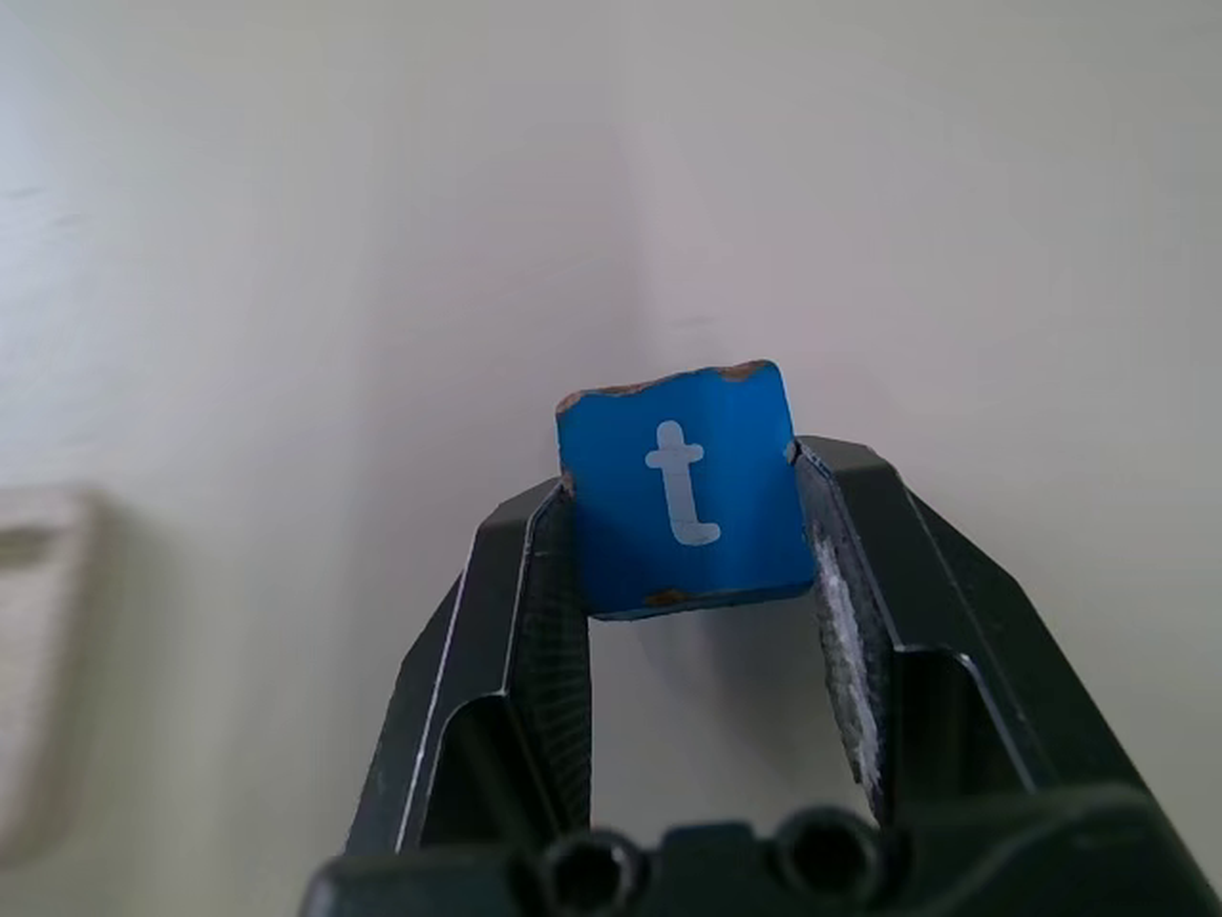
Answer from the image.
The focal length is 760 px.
Query: Give your best guess for how wide the blue block is.
A) 1.7 cm
B) 2.9 cm
Result: B)
Query: What's the camera's distance to the blue block?
A) 10.1 cm
B) 5.3 cm
C) 19.1 cm
D) 2.8 cm
Result: A)
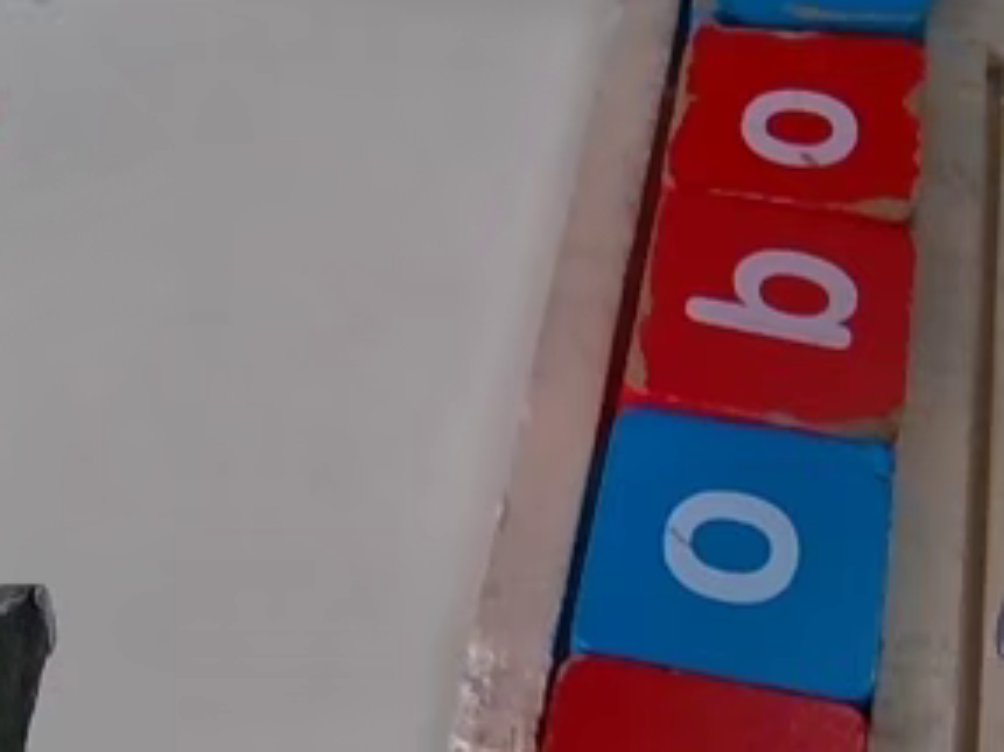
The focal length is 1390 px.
Query: What's the camera's distance to the blue block at (736, 543)?
A) 14.3 cm
B) 28.3 cm
Result: A)
